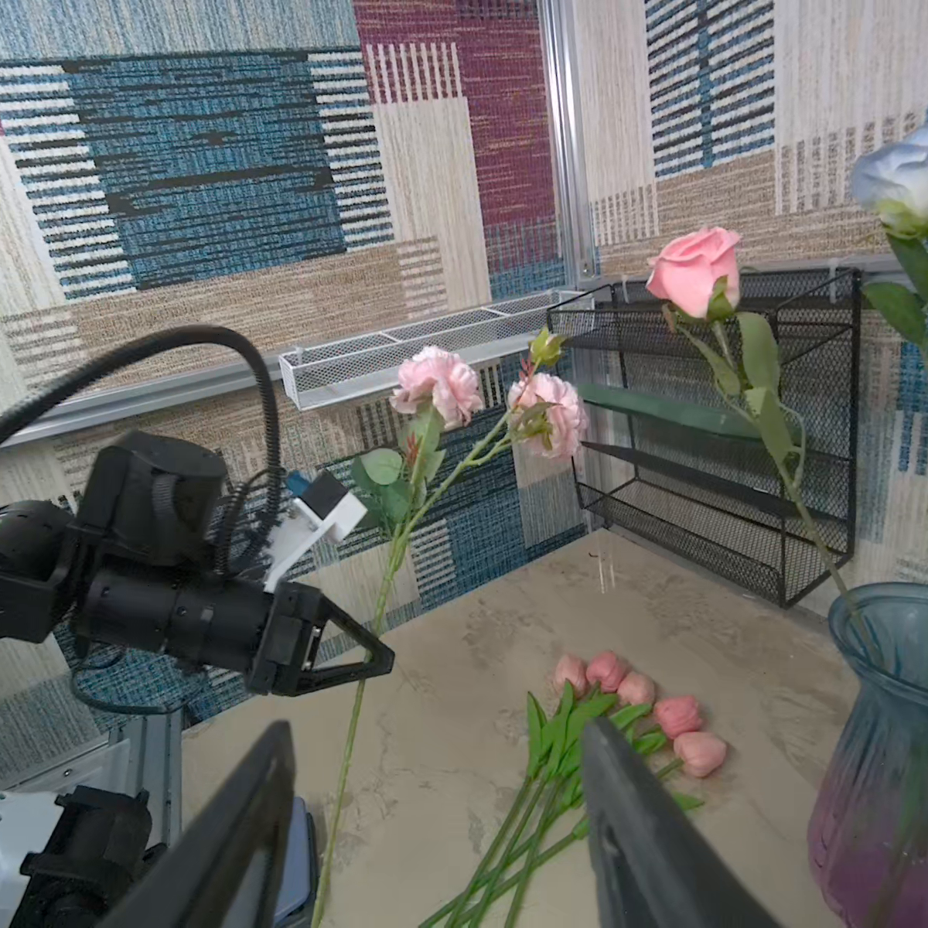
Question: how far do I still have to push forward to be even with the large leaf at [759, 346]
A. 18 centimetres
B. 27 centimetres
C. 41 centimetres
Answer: B.

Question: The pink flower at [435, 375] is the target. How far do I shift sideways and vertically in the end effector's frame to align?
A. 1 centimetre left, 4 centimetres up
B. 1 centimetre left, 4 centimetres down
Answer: B.

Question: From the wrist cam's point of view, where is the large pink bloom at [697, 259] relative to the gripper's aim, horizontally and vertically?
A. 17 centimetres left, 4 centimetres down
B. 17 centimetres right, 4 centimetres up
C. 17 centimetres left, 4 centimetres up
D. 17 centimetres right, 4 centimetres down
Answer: B.

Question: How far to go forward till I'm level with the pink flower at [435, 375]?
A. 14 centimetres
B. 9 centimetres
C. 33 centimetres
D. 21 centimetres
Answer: C.

